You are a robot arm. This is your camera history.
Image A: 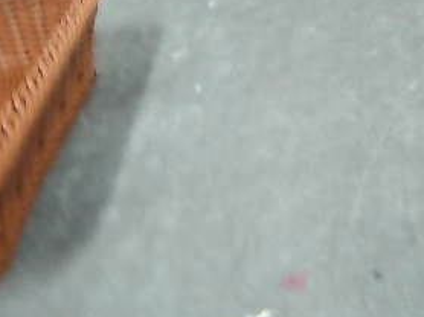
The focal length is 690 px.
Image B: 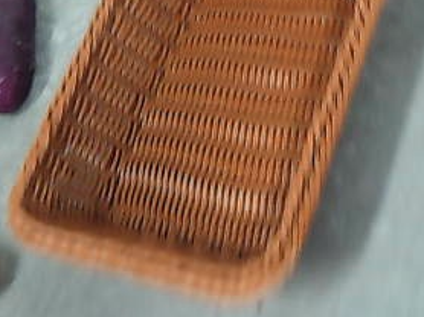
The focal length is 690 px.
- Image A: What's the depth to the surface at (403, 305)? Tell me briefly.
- Maybe 10.5 in.
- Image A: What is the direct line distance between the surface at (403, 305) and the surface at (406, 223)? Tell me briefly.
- About 1.9 in.
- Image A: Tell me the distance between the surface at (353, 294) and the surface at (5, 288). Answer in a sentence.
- My estimate is 6.9 in.
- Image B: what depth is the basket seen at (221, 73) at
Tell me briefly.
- Maybe 18.9 in.
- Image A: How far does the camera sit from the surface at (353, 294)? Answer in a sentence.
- Its depth is about 11.0 in.
